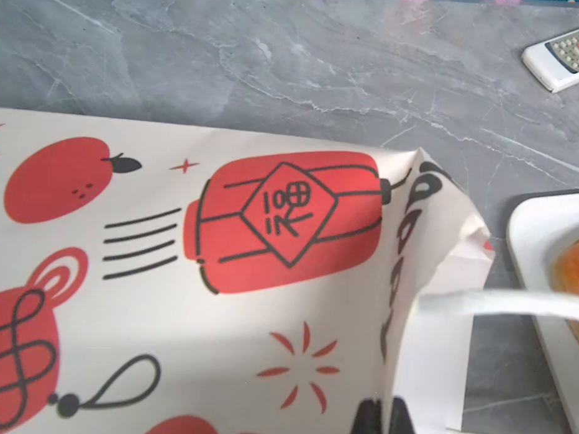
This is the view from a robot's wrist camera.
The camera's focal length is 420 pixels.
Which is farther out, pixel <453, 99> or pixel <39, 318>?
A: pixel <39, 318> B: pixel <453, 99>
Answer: B: pixel <453, 99>
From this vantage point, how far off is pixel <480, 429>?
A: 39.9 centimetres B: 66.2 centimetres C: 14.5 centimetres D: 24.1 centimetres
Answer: D: 24.1 centimetres
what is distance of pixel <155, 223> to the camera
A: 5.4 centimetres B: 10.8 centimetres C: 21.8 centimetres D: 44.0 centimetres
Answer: C: 21.8 centimetres
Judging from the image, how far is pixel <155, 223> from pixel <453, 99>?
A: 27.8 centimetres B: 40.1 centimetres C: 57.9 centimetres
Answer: A: 27.8 centimetres
